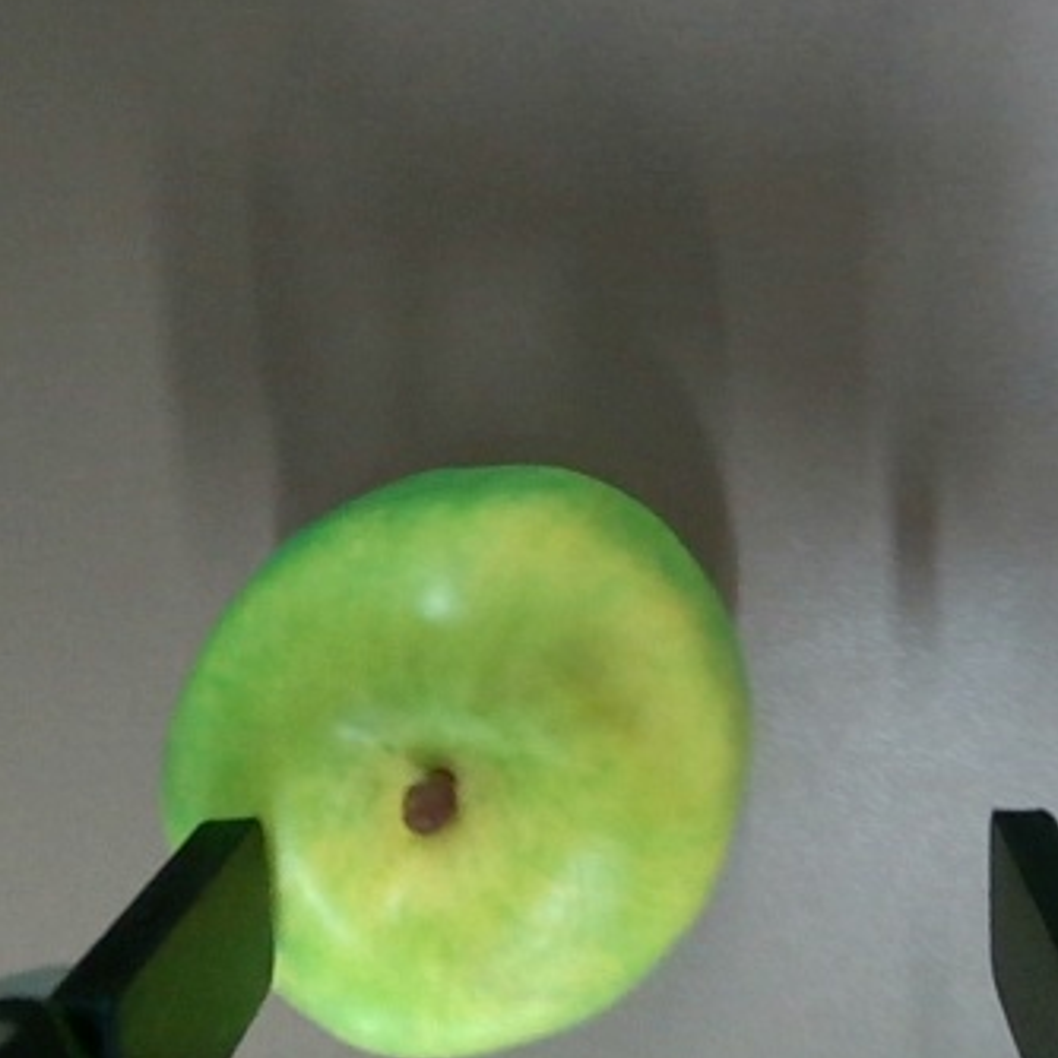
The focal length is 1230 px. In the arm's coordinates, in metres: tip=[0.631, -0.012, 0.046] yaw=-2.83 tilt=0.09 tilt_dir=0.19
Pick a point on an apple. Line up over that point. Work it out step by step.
Apple: at (460, 755)
Spot straight below the gripper: (630, 837)
Offset right in the picture ≈ -0.017 m
Offset up in the picture ≈ 0.019 m
Picture right, in the arm's axes = (cos(yaw), sin(yaw)) = (cos(-2.83), sin(-2.83)) = (-0.952, -0.307)
Picture up, in the arm's axes = (-sin(yaw), cos(yaw)) = (0.307, -0.952)
Move = offset right × picture right + offset up × picture up = -0.017 × (-0.952, -0.307) + 0.019 × (0.307, -0.952) = (0.022, -0.013) m
New position = tip + move = (0.631, -0.012) + (0.022, -0.013) = (0.653, -0.025) m
Distance to move = √(0.022² + (-0.013)²) = 0.026 m
Lined up already (within 0.02 m)? 0.026 ≥ 0.02, so no
